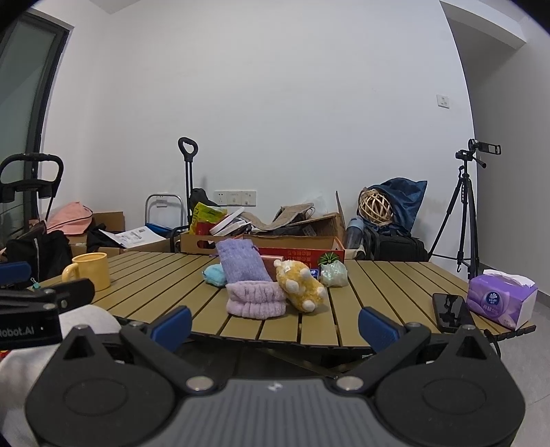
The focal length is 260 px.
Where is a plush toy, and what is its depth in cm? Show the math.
Pixel: (306, 292)
Endpoints: (280, 260), (317, 306)
Apparent size = √((317 − 280)² + (306 − 260)²) = 59 px
Real size ≈ 10.2 cm
Depth = focal length × real size ÷ apparent size = 260 × 10.2 ÷ 59 = 44.9 cm
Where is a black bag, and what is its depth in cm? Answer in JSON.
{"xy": [375, 246], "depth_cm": 83.7}
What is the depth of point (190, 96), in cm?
139.0
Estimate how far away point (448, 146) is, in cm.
120.9
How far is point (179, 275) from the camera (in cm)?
64.2
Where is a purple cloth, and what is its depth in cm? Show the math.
Pixel: (241, 261)
Endpoints: (223, 269), (260, 256)
Apparent size = √((260 − 223)² + (269 − 256)²) = 39 px
Real size ≈ 8.4 cm
Depth = focal length × real size ÷ apparent size = 260 × 8.4 ÷ 39 = 56.0 cm
